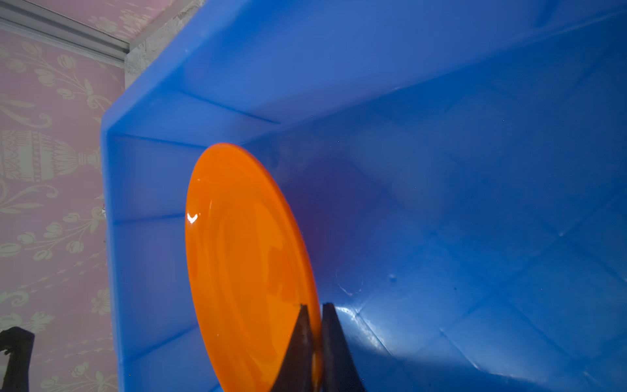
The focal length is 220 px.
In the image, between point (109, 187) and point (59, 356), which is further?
point (59, 356)

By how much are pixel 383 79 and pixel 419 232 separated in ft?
0.278

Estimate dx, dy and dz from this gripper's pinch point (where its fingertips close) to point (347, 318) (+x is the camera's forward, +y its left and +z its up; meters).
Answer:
(0.062, -0.024, -0.034)

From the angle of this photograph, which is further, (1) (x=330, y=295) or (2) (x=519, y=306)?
(1) (x=330, y=295)

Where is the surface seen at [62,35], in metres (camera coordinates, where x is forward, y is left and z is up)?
(0.383, 0.440, 0.254)

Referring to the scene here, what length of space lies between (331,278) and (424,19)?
14.8cm

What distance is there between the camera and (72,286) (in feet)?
1.390

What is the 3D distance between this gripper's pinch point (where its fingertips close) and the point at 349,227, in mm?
68

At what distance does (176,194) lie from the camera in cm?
19.7

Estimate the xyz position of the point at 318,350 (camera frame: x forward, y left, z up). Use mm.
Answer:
(76, -1, -52)

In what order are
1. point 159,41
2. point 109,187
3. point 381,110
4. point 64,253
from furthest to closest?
point 64,253 → point 159,41 → point 109,187 → point 381,110

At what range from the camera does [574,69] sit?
0.091m

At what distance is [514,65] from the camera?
102 mm

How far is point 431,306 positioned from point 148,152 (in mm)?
230

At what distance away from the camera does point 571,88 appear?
3.61 inches

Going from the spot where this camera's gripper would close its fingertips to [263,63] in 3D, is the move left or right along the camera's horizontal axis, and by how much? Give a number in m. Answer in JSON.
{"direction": "left", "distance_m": 0.023}

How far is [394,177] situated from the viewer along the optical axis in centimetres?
13.4

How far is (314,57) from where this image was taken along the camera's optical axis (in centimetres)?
10.2

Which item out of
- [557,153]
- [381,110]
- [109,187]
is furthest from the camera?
[109,187]

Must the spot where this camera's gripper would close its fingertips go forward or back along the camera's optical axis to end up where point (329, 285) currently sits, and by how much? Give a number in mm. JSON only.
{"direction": "forward", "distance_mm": 69}

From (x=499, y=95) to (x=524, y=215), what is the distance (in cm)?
5.4

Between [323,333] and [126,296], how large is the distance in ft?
0.558

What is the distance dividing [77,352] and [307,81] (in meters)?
0.665

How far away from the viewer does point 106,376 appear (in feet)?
1.554

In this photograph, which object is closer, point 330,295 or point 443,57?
point 443,57

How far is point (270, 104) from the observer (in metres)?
0.143

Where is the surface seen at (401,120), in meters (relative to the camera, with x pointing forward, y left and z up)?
(0.131, -0.051, 0.039)
